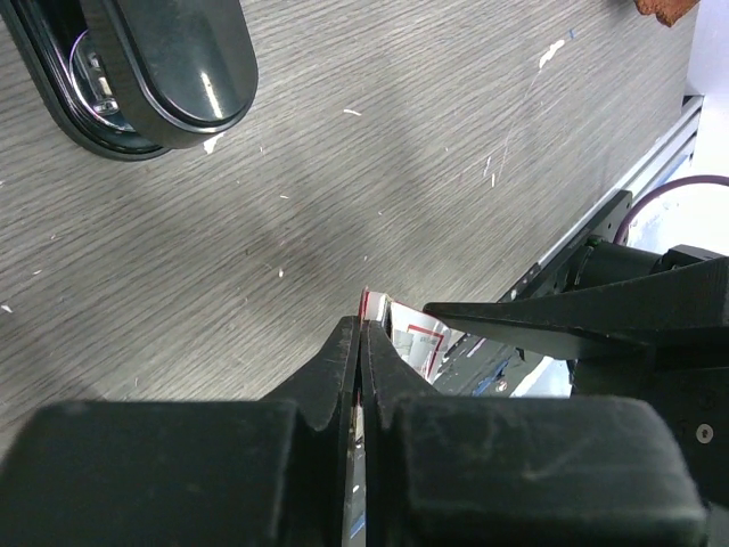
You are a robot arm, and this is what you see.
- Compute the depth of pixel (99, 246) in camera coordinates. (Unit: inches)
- Approx. 5.6 inches
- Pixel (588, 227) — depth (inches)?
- Approx. 15.8 inches
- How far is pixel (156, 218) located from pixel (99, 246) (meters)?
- Approx. 0.020 meters
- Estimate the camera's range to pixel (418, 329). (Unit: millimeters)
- Approx. 183 millimeters
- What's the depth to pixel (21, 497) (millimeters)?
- Approx. 30 millimeters
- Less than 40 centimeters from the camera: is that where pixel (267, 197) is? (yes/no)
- Yes
